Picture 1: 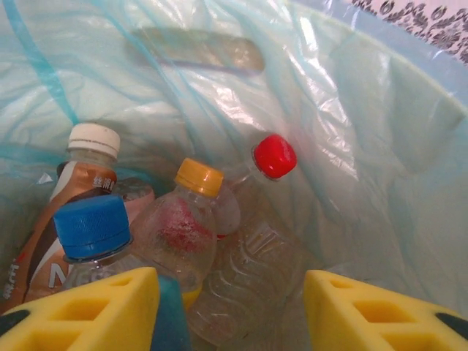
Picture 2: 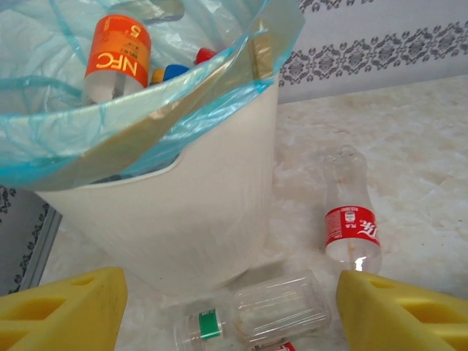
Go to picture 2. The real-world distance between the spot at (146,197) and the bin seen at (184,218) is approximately 4.0 cm.
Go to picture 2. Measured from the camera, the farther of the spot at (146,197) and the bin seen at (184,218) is the bin seen at (184,218).
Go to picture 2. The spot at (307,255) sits 38.2 cm from the camera.
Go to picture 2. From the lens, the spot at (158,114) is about 13.6 cm away.
